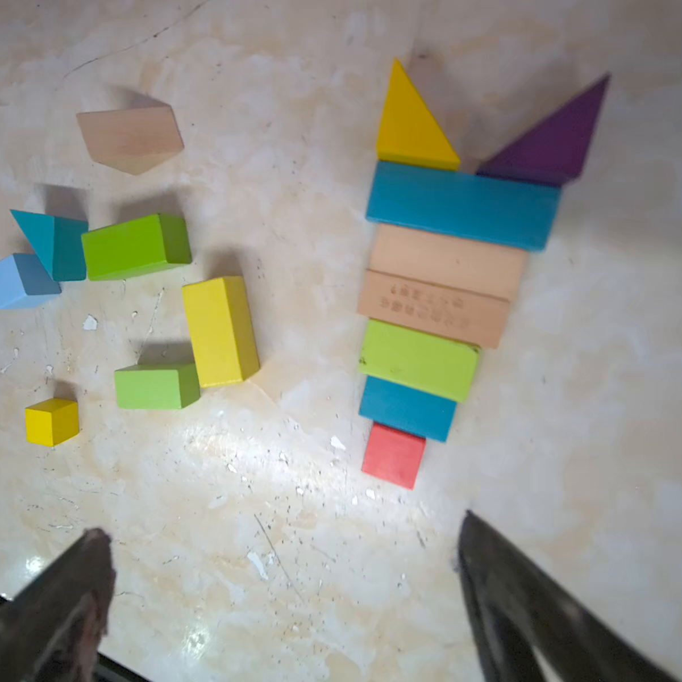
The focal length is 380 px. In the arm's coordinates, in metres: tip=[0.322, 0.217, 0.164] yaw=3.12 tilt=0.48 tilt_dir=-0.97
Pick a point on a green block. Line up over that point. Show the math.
Green block: pixel (429, 363)
Spot straight below the gripper: (358, 399)
Error right in the picture ~ 0.039 m
Error up in the picture ~ 0.026 m
Picture right, in the arm's axes = (cos(yaw), sin(yaw)) = (cos(3.12), sin(3.12)) = (-1.000, 0.022)
Picture up, in the arm's axes = (-sin(yaw), cos(yaw)) = (-0.022, -1.000)
Move = error right * picture right + error up * picture up = 0.039 * (-1.000, 0.022) + 0.026 * (-0.022, -1.000) = (-0.040, -0.025) m
Goal = tip + move = (0.322, 0.217) + (-0.040, -0.025) = (0.282, 0.192) m
Length of the move = sqrt((-0.040)**2 + (-0.025)**2) = 0.047 m
Already lined up (within 0.02 m)? 0.047 >= 0.02, so no
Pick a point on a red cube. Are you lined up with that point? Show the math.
Red cube: pixel (395, 448)
Spot straight below the gripper: (358, 399)
Error right in the picture ~ 0.022 m
Error up in the picture ~ -0.022 m
Picture right, in the arm's axes = (cos(yaw), sin(yaw)) = (cos(3.12), sin(3.12)) = (-1.000, 0.022)
Picture up, in the arm's axes = (-sin(yaw), cos(yaw)) = (-0.022, -1.000)
Move = error right * picture right + error up * picture up = 0.022 * (-1.000, 0.022) + (-0.022) * (-0.022, -1.000) = (-0.022, 0.022) m
Goal = tip + move = (0.322, 0.217) + (-0.022, 0.022) = (0.300, 0.239) m
Length of the move = sqrt((-0.022)**2 + 0.022**2) = 0.031 m
Lined up (within 0.02 m)? 0.031 >= 0.02, so no
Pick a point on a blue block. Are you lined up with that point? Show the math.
Blue block: pixel (475, 207)
Spot straight below the gripper: (358, 399)
Error right in the picture ~ 0.058 m
Error up in the picture ~ 0.101 m
Picture right, in the arm's axes = (cos(yaw), sin(yaw)) = (cos(3.12), sin(3.12)) = (-1.000, 0.022)
Picture up, in the arm's axes = (-sin(yaw), cos(yaw)) = (-0.022, -1.000)
Move = error right * picture right + error up * picture up = 0.058 * (-1.000, 0.022) + 0.101 * (-0.022, -1.000) = (-0.060, -0.100) m
Goal = tip + move = (0.322, 0.217) + (-0.060, -0.100) = (0.262, 0.117) m
Length of the move = sqrt((-0.060)**2 + (-0.100)**2) = 0.117 m
Lined up (within 0.02 m)? 0.117 >= 0.02, so no
